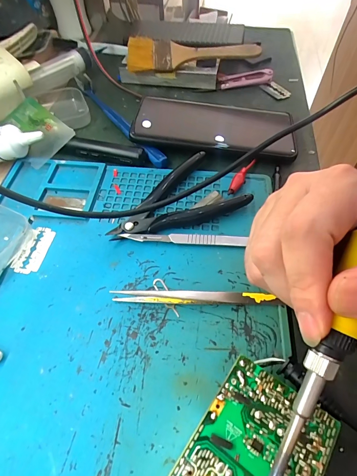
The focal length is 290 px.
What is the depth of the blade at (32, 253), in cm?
22.9
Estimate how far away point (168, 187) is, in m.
0.24
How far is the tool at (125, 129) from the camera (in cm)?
31.6
